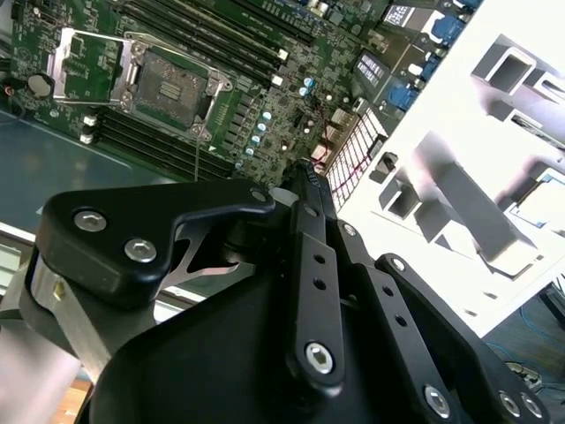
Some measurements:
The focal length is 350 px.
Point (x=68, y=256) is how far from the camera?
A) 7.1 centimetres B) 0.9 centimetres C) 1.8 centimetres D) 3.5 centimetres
A

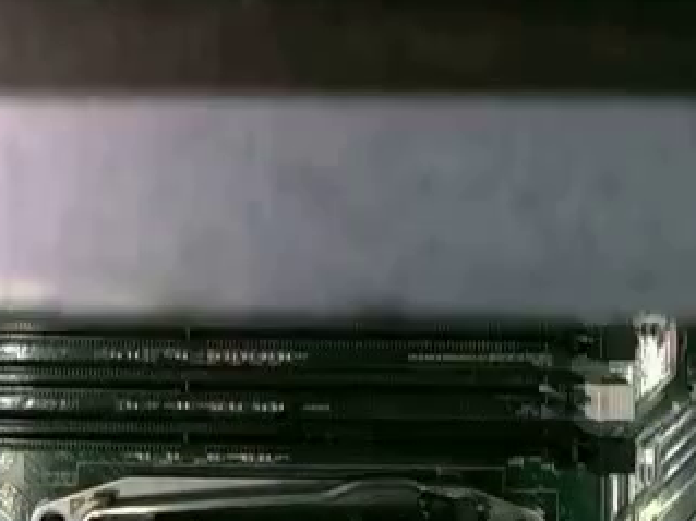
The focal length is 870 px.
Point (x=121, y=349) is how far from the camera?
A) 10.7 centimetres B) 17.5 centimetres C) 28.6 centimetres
B

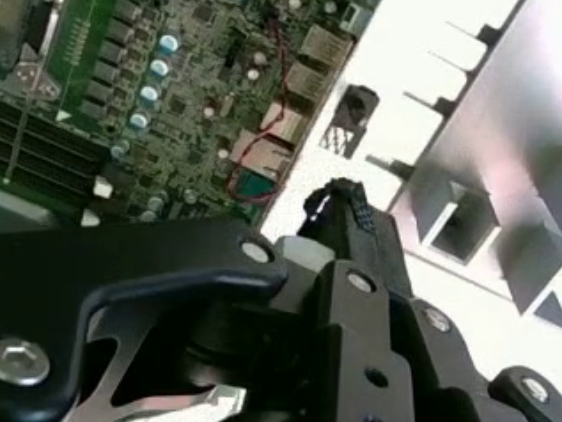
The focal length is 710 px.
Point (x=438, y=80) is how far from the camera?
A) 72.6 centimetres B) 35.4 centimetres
B

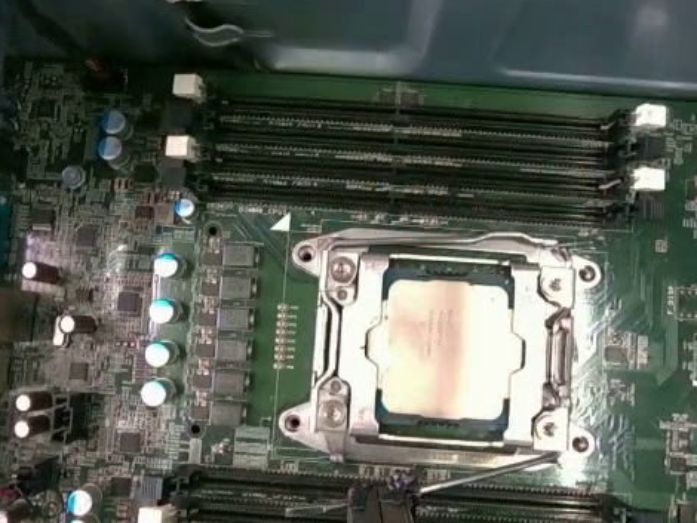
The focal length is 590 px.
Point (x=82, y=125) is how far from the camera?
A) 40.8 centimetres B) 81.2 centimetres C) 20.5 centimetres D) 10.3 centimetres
C

